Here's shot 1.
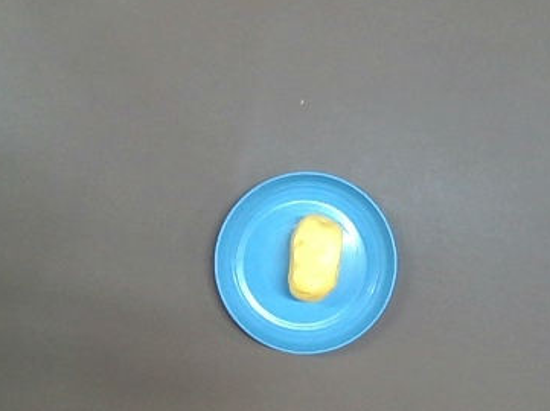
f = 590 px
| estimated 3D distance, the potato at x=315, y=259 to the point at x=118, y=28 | 337 mm. |
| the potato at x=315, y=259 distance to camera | 613 mm. |
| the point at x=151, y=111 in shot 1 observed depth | 666 mm. |
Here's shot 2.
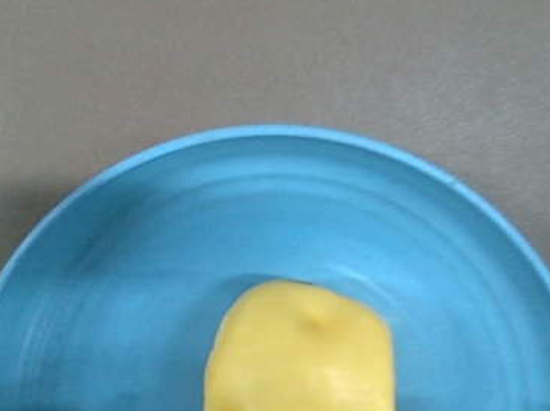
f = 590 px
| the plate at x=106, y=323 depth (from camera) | 191 mm. |
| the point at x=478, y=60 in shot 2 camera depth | 190 mm. |
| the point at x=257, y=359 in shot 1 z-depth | 651 mm. |
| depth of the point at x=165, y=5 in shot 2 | 195 mm. |
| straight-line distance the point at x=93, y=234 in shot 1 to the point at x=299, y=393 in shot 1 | 290 mm. |
